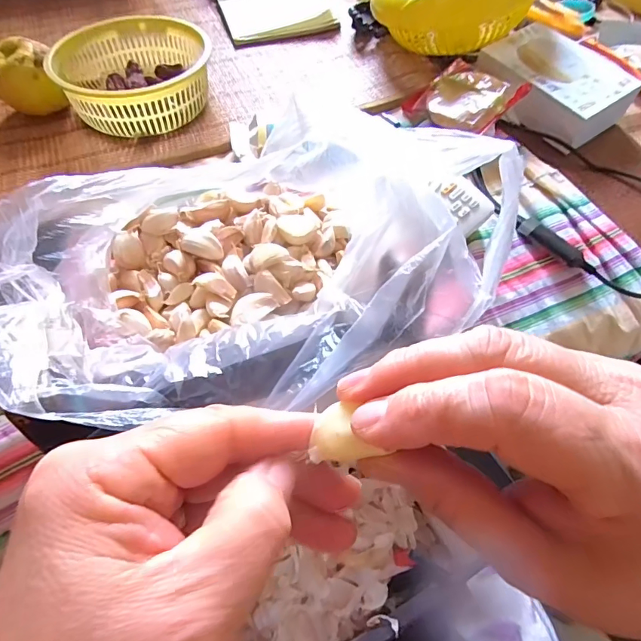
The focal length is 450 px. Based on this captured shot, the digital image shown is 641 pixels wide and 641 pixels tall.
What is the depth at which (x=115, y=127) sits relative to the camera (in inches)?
17.35

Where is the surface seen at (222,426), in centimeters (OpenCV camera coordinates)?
(-3.0, 3.2, 13.6)

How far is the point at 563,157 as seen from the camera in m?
0.441

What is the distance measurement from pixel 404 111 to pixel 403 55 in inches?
4.20

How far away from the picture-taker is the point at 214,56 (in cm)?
53.3

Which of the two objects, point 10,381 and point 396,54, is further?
point 396,54

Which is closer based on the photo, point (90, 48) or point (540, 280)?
point (540, 280)

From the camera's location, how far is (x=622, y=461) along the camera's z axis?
104 mm

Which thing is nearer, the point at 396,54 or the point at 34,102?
the point at 34,102

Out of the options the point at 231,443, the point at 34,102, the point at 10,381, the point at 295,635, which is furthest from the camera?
the point at 34,102

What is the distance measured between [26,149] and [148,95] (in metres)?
0.131

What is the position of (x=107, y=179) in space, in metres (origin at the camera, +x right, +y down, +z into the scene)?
(-0.126, -0.084, 0.266)

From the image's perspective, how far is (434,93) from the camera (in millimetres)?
461

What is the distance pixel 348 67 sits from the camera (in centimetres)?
51.6

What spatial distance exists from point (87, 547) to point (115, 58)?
53.7 centimetres

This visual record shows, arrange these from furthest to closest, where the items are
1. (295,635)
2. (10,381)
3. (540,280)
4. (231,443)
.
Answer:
1. (540,280)
2. (295,635)
3. (10,381)
4. (231,443)

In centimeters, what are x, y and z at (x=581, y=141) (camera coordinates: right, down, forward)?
(24.9, -17.1, 42.7)

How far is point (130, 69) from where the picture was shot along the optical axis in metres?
0.491

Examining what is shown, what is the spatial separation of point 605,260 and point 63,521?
41.9 centimetres

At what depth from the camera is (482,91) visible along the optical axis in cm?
42.7

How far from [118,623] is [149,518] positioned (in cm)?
2.5

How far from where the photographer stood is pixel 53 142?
0.444 metres

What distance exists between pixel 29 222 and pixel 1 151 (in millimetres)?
252
